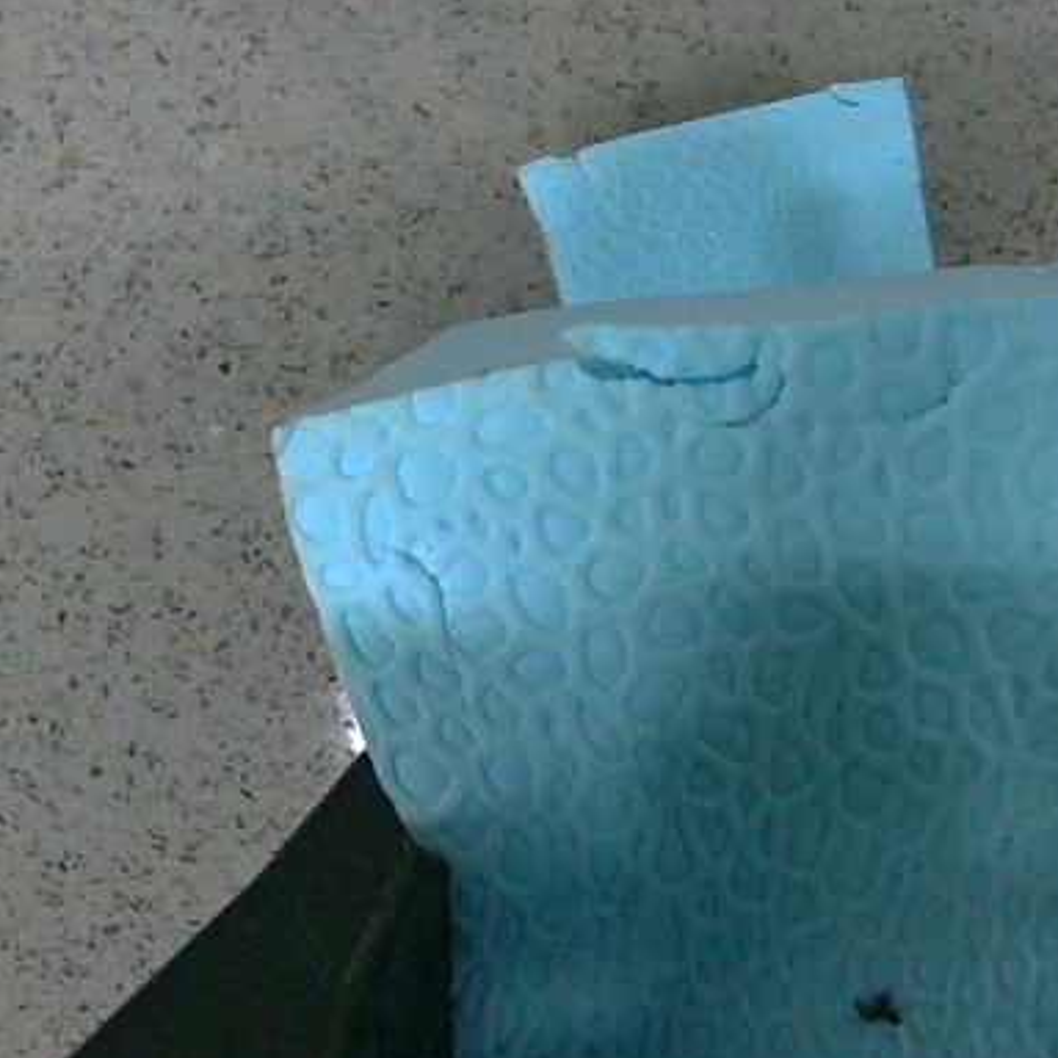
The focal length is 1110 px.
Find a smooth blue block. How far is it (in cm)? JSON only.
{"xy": [785, 194], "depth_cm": 17.0}
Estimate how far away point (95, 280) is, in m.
0.223
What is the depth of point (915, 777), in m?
0.069
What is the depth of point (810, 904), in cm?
7.1
